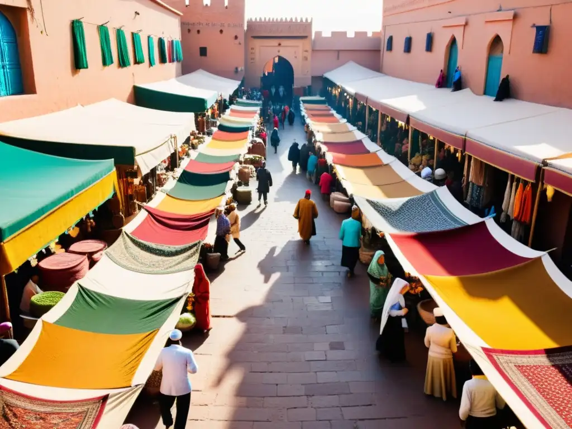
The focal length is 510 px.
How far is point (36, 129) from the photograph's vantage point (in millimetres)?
7949

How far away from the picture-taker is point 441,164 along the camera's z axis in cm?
1165

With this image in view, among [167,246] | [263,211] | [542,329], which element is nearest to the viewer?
[542,329]

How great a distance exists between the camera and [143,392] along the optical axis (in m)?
5.77

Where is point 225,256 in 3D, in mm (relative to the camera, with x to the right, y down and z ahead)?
(-1150, 797, 9797)

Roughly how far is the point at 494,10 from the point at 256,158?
772cm

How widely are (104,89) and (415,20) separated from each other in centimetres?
1281

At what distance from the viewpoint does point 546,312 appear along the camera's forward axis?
5082mm

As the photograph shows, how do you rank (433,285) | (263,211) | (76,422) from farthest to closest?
1. (263,211)
2. (433,285)
3. (76,422)

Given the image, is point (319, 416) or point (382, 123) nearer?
point (319, 416)

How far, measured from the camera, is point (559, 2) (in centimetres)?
930

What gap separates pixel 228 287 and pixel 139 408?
3.22 meters

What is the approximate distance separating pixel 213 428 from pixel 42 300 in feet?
9.36

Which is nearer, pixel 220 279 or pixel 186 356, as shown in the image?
pixel 186 356

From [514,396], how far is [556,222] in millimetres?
4541

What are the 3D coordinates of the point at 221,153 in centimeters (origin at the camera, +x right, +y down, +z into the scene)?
(-177, -167, 1407)

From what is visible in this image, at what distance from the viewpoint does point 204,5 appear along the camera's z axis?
2783 cm

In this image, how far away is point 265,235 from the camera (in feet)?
36.9

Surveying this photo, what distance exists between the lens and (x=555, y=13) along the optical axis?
9.42 m

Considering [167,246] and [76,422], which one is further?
[167,246]

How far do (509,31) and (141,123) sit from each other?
26.9 feet

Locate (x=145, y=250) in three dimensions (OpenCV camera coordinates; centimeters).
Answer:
(-198, 51, 722)

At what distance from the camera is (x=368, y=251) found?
31.1ft
